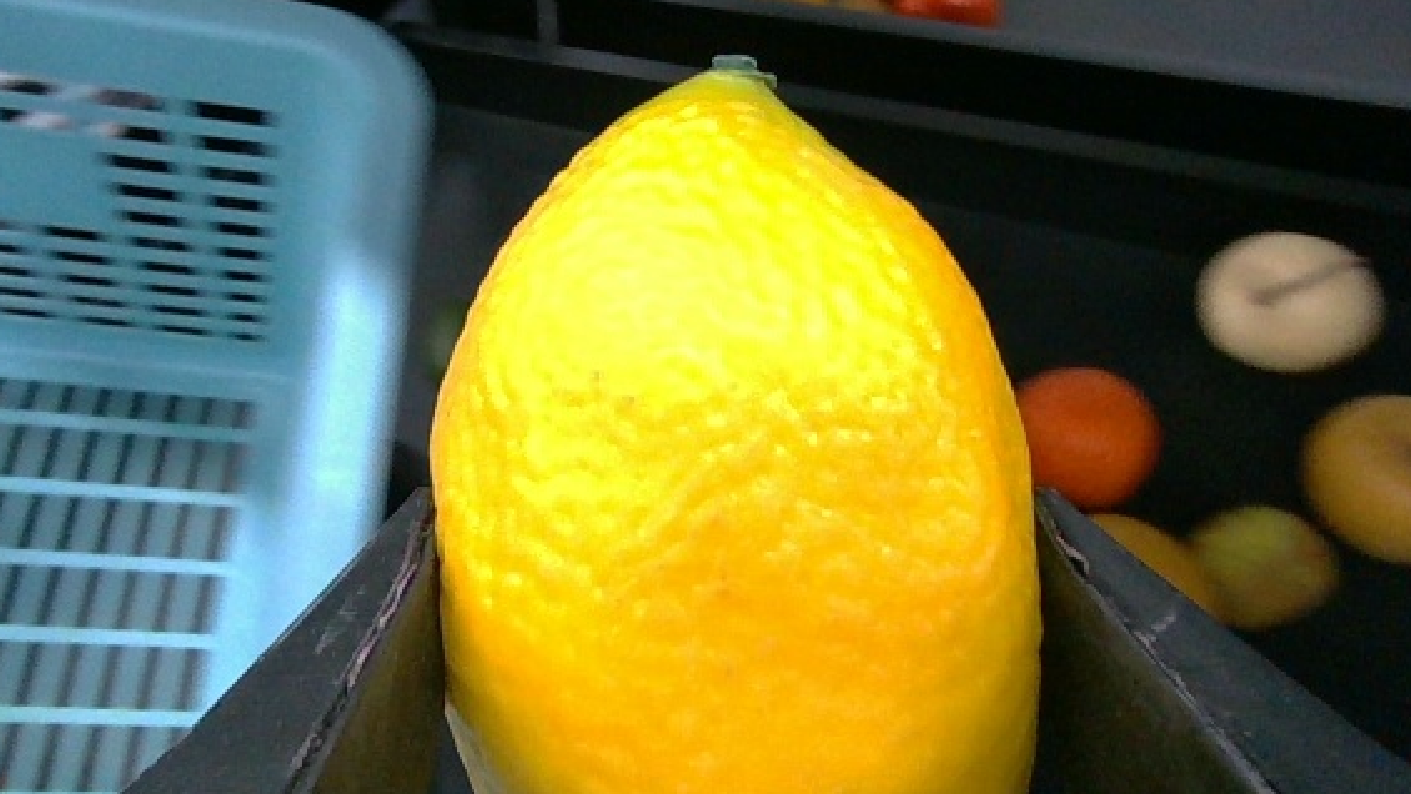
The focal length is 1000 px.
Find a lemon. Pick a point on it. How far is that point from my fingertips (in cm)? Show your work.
Where the fingertips would meet: at (724, 532), depth: about 10.0 cm
Lemon: at (732, 460), depth: about 7.6 cm
Forward = object depth - fingertip depth = 7.6 - 10.0 = -2.4 cm
Right of the fingertips: about -0.1 cm
Down from the fingertips: about -1.1 cm
Straight-line distance = sqrt(forward^2 + right^2 + down^2) = sqrt((-2.4)^2 + (-0.1)^2 + (-1.1)^2) = 2.6 cm
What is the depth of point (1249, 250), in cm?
61.3
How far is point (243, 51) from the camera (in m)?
0.295
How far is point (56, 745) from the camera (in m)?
0.360
